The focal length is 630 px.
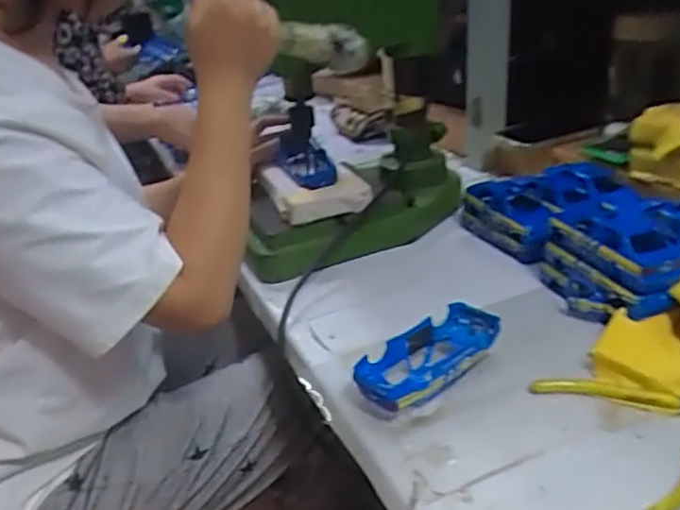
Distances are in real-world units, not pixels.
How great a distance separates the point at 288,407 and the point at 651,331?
1.190 ft

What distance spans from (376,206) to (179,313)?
0.304 meters

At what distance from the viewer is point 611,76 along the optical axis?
97.9cm

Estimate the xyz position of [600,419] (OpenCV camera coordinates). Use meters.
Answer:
(0.194, 0.123, 0.476)

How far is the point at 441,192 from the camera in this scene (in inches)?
33.47

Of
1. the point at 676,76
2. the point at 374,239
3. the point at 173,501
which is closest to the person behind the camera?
the point at 173,501

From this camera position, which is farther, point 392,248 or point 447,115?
point 447,115

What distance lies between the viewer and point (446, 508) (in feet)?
1.340

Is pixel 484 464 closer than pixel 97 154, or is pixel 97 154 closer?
pixel 484 464

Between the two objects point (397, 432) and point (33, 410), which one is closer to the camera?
point (397, 432)

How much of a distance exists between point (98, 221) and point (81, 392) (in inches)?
6.91

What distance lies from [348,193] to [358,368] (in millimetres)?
294

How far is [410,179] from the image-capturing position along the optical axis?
81.7cm

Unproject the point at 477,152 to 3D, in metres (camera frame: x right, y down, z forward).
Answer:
(0.218, -0.163, 1.009)

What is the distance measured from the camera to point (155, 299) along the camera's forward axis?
0.505m

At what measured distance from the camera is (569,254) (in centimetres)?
60.7

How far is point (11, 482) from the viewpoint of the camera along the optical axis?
589mm

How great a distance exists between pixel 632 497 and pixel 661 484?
0.083ft

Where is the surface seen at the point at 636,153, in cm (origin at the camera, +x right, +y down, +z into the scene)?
(33.8, -11.6, 73.0)

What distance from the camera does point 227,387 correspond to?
27.22 inches

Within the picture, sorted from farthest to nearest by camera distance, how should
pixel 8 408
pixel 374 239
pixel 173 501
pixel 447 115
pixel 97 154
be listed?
pixel 447 115 > pixel 374 239 > pixel 173 501 > pixel 8 408 > pixel 97 154

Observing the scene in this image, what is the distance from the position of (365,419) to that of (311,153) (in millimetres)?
431

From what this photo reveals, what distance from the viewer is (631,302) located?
54.2 cm
